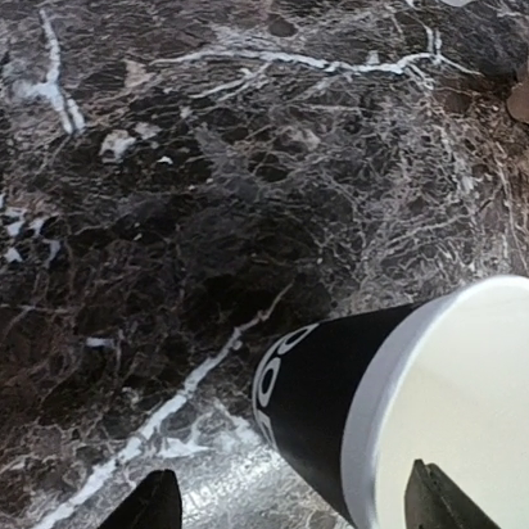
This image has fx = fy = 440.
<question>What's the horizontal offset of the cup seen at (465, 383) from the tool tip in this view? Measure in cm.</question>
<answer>Roughly 5.6 centimetres right.</answer>
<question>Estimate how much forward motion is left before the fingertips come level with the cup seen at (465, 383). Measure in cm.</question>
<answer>Around 4.1 centimetres to go.</answer>
